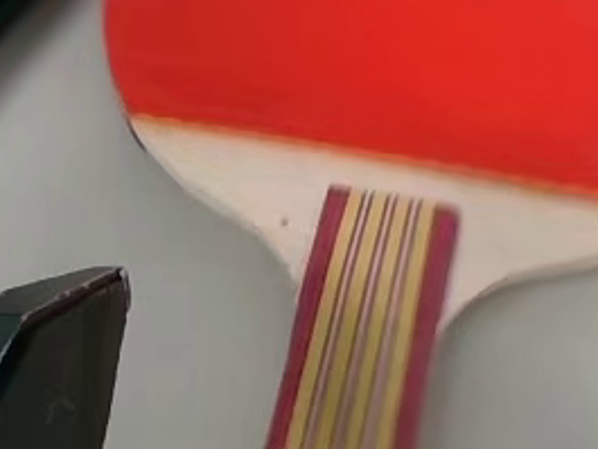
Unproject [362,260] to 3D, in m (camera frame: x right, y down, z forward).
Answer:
(0.011, 0.006, 0.161)

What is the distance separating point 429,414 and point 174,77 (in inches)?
3.29

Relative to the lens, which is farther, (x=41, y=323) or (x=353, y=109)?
(x=353, y=109)

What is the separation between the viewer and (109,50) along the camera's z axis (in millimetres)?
185

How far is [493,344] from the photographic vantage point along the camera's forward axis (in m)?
0.16

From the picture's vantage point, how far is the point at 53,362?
0.08 m

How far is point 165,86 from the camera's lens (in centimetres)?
18.0

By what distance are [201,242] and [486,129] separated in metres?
0.06

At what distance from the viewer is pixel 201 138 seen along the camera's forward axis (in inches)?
6.92

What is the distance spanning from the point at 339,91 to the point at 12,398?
11.9cm

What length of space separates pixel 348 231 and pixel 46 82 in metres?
0.07

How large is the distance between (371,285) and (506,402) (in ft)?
0.10

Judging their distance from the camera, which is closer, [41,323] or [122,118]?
[41,323]

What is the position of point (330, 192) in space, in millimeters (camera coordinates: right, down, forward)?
(6, -6, 169)

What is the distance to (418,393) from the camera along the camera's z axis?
0.489ft

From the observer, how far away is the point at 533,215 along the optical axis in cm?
16.6

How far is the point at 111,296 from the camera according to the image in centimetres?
9.9

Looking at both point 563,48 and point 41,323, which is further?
point 563,48

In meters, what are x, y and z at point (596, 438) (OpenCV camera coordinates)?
(0.050, 0.036, 0.149)

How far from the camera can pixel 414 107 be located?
0.581 feet

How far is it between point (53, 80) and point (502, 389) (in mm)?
110
